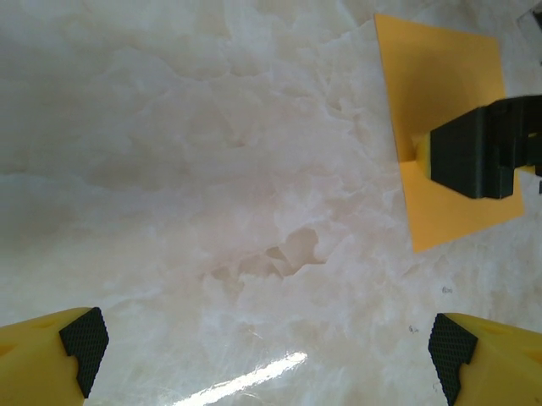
[request] please estimate depth for the sheet located at (436, 94)
Answer in cm. Round it.
[reply] Somewhere near 30 cm.
[request] Please tell me the depth of the spot at pixel (478, 245) as seen from the camera. Answer in cm. Round it.
[reply] I'd estimate 32 cm.
[request] am i right that the spot at pixel (89, 62) is further from camera than the spot at pixel (474, 266)
(yes/no)
[reply] no
[request] Looking at this photo, what's the depth of the spot at pixel (41, 122) (cm)? Round it.
[reply] Close to 15 cm.
[request] Depth check: which is nearer the camera, the spot at pixel (417, 136) or the spot at pixel (69, 30)?
[reply] Pretty sure it's the spot at pixel (69, 30).
[request] what's the real distance the spot at pixel (89, 62) to the sheet located at (436, 94)
Answer in cm. Round it.
[reply] 28 cm or so.
